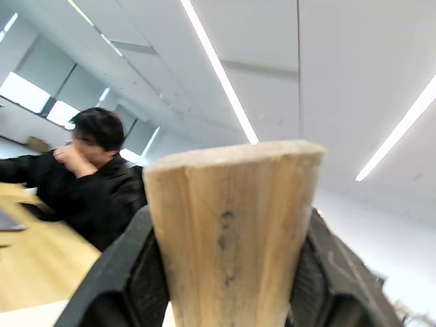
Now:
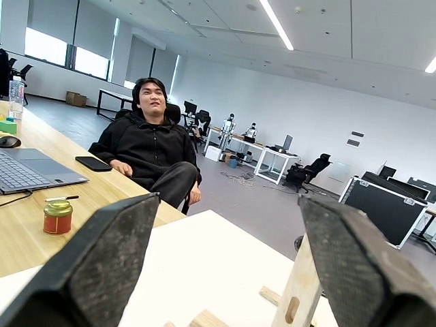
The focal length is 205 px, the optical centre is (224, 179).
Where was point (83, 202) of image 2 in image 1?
[13, 254]
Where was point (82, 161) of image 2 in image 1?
[29, 207]
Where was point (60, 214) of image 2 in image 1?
out of view
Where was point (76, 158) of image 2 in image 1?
[22, 204]
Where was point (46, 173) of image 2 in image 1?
out of view
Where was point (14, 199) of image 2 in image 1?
out of view
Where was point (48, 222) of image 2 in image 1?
out of view
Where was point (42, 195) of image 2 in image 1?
out of view
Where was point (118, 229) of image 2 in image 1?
on the gripper
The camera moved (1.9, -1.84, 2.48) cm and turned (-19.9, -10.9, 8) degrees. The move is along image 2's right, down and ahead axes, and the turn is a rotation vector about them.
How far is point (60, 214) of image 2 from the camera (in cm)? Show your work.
Match in image 1: out of view, so can't triangulate
Estimated depth ≈ 46.9 cm
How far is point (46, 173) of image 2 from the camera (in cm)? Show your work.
Match in image 1: out of view, so can't triangulate
Estimated depth ≈ 69.7 cm
